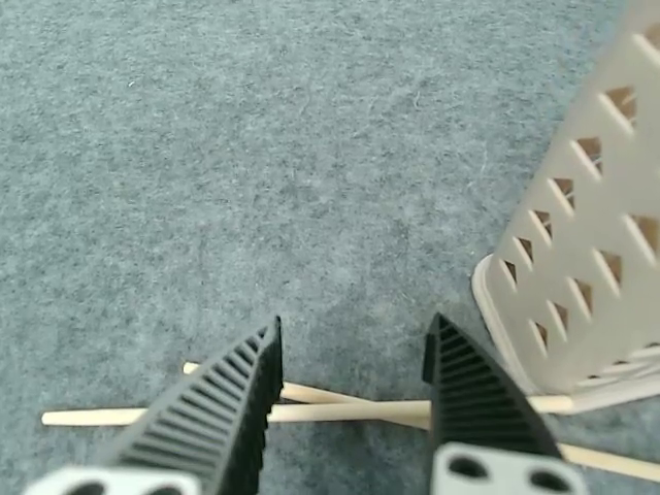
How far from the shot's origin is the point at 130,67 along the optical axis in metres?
0.234

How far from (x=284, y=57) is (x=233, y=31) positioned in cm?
3.2

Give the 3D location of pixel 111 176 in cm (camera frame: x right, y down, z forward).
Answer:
(-9.3, -3.0, 20.8)

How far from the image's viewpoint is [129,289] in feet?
0.616

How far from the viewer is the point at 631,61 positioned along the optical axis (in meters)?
0.098

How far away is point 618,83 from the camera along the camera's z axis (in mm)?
103

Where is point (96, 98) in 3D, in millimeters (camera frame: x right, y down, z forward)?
(-107, -70, 225)

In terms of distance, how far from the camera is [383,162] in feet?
0.718

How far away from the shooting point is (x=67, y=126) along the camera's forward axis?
0.218 m

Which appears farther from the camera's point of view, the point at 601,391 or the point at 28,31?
the point at 28,31

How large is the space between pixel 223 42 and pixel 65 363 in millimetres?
170

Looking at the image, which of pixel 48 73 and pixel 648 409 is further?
pixel 48 73

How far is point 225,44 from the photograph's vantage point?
0.244 metres

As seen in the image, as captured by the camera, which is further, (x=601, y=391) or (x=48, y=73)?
(x=48, y=73)

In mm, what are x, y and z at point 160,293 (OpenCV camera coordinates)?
(-64, 20, 188)

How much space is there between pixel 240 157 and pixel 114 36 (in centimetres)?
9.9

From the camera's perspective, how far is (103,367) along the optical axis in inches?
6.92

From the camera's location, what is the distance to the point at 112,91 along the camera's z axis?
8.95 inches

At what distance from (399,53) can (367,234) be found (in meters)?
0.109

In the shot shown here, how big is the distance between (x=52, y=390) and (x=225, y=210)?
9.4cm

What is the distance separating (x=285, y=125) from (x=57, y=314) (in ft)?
0.416
